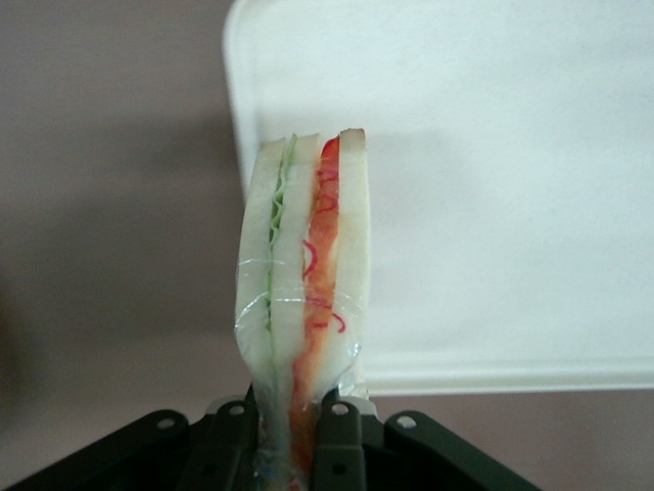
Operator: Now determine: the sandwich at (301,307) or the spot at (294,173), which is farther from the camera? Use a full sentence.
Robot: In terms of distance to the camera, between the sandwich at (301,307) and the spot at (294,173) the larger belongs to the spot at (294,173).
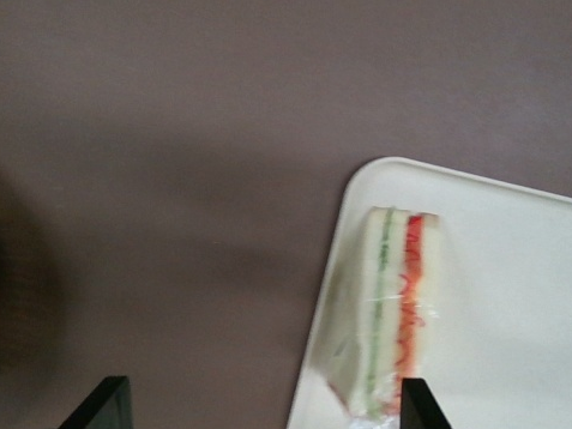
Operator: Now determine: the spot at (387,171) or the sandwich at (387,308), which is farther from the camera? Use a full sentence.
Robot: In terms of distance to the camera, between the spot at (387,171) and the sandwich at (387,308) the larger belongs to the spot at (387,171).
